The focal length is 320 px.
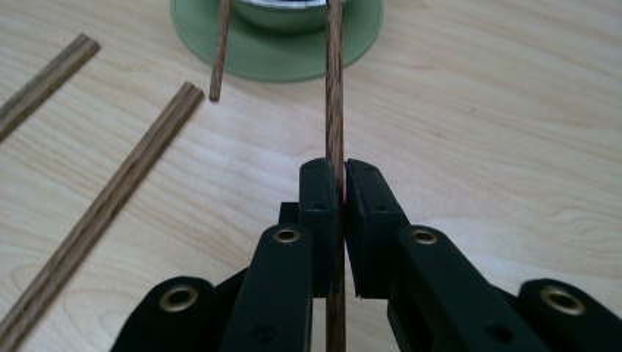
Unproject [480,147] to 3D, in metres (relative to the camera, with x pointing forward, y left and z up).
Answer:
(0.203, -0.109, 0.018)

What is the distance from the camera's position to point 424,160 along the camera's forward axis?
0.644ft

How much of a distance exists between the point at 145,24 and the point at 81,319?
19.5cm

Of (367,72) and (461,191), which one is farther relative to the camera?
(367,72)

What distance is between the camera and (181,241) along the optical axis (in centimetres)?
16.7

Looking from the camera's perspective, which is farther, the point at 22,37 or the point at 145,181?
the point at 22,37

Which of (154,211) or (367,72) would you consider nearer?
(154,211)

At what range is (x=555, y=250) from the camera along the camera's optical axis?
0.178 m

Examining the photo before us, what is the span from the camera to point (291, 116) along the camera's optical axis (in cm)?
20.3

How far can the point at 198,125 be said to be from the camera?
7.75 inches

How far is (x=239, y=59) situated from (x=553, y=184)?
21.6cm

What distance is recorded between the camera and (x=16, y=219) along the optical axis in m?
0.167

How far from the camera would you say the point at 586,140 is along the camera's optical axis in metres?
0.211

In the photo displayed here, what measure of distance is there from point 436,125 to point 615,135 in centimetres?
12.4

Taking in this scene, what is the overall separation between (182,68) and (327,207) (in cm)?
18.3

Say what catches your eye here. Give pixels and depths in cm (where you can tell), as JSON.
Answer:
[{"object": "green saucer", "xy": [280, 55], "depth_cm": 21.9}, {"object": "thin wooden stick", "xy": [335, 88]}]

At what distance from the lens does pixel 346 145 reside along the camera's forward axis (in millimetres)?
197

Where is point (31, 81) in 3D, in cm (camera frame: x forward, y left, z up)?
(19.8, 17.4, 5.9)
